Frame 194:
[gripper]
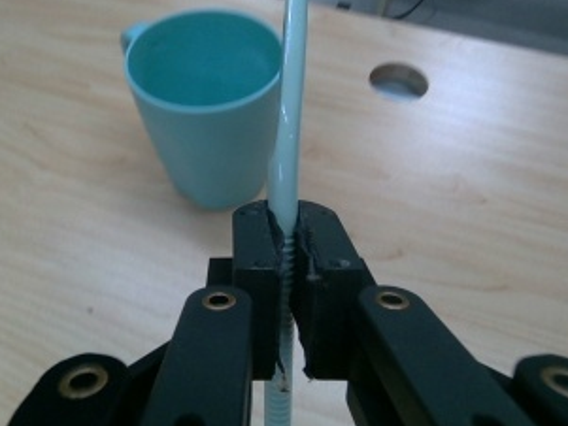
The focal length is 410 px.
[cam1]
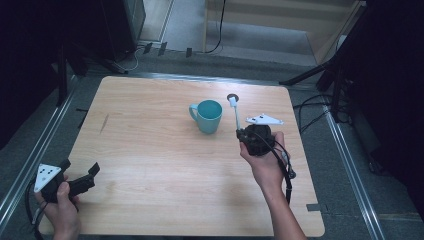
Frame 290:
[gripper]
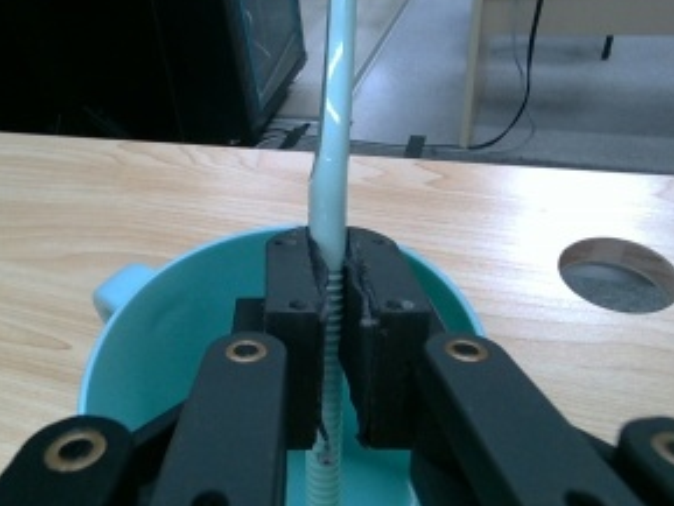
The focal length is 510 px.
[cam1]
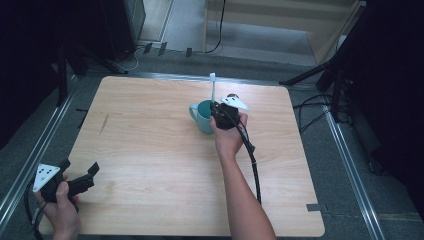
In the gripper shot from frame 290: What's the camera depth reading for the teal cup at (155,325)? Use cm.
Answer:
13.0
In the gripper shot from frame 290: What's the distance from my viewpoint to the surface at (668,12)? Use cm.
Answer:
114.0
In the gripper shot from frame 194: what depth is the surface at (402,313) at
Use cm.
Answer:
6.9
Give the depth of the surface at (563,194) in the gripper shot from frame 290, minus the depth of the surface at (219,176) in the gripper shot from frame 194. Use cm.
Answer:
5.2
